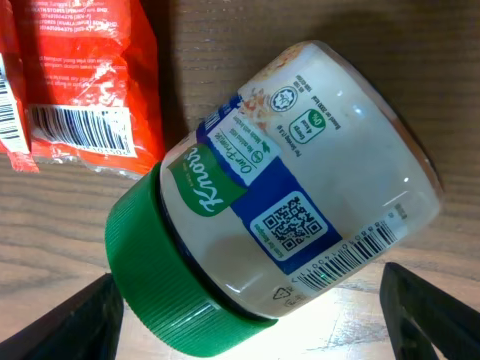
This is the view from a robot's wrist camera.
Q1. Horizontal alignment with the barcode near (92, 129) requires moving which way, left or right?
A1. left

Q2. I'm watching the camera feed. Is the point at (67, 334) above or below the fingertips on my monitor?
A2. below

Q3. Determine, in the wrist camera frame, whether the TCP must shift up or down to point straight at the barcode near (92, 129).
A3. up

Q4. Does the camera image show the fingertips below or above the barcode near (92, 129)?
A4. below

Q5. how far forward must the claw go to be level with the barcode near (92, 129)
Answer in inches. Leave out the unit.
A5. 1.9

